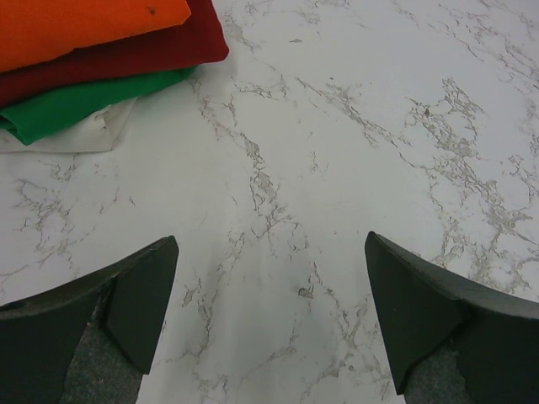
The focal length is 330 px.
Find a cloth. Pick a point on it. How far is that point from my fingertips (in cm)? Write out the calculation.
Where the fingertips would meet: at (270, 244), depth ~ 14.9 cm
Cloth: at (53, 111), depth ~ 21.4 cm
Ahead = object depth - fingertip depth = 21.4 - 14.9 = 6.5 cm
Right of the fingertips ~ -14.3 cm
Down from the fingertips ~ -7.9 cm
Distance = sqrt(ahead**2 + right**2 + down**2) = sqrt(6.5**2 + (-14.3)**2 + (-7.9)**2) = 17.6 cm
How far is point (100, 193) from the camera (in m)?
0.239
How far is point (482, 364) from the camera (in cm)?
6.8
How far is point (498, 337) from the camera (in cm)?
6.3
